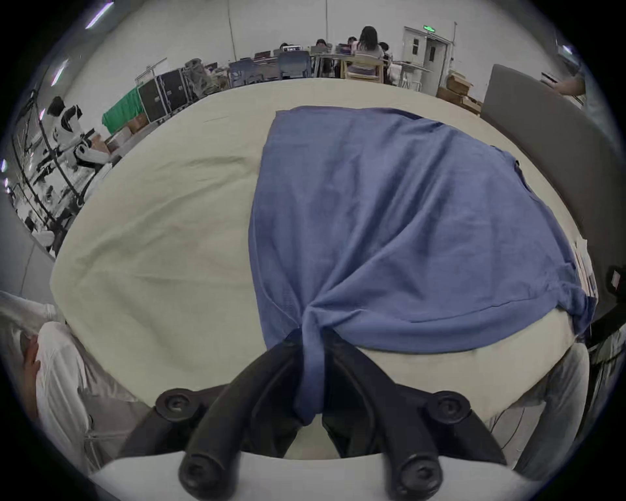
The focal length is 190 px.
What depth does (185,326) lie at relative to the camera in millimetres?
131

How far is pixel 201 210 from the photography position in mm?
191

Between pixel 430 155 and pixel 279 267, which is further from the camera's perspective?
pixel 430 155

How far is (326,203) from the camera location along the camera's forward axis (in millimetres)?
189

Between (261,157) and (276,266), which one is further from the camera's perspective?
(261,157)

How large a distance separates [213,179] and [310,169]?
13.5cm

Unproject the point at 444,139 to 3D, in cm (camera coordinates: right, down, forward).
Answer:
(25.8, -22.0, 25.9)

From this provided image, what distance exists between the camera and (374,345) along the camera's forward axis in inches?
5.79

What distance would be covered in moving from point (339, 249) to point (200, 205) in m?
0.17

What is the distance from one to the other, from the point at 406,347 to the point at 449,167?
0.27 metres

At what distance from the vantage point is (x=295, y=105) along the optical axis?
39.9 cm

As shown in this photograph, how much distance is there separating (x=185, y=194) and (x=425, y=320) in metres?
0.32

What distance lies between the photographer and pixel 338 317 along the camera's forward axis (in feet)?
0.49

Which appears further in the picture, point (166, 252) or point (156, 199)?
point (156, 199)

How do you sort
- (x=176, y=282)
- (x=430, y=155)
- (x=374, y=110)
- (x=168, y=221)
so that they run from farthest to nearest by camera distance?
1. (x=374, y=110)
2. (x=430, y=155)
3. (x=168, y=221)
4. (x=176, y=282)

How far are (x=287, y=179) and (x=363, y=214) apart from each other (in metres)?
0.10

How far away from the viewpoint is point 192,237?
0.17 m

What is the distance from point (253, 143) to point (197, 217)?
169 mm

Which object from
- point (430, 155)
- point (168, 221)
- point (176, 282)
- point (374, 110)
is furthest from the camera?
point (374, 110)

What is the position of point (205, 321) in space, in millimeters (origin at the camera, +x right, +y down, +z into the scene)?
(-93, 60, 135)

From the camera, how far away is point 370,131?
0.27m

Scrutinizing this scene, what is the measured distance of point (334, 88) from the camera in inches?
22.20

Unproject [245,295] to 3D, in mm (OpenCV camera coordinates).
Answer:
(-57, 37, 147)
